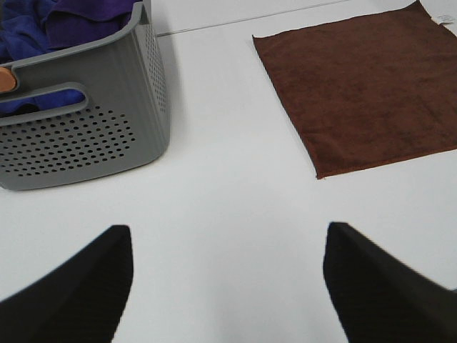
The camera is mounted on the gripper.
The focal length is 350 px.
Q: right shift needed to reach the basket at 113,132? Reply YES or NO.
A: NO
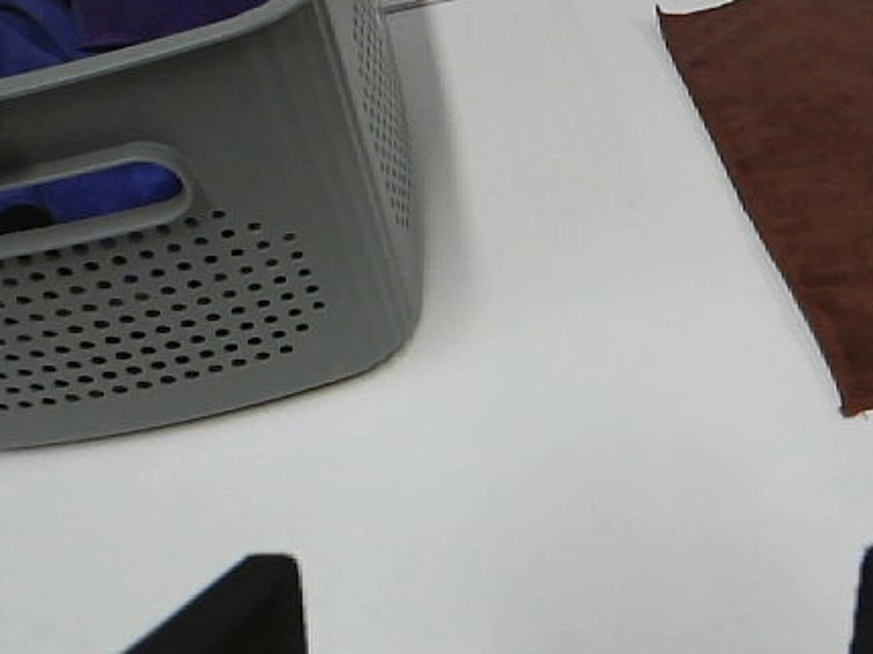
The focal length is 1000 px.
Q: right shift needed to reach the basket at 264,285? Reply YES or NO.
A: NO
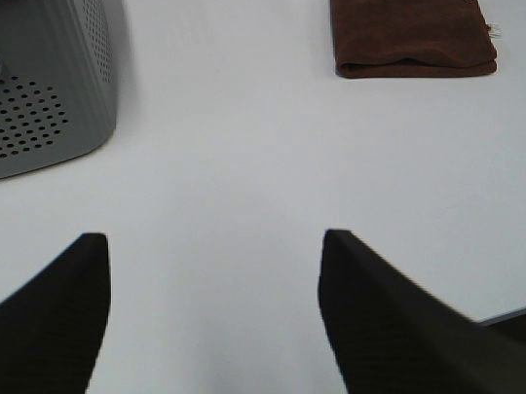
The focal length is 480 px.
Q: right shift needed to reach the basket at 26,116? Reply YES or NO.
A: NO
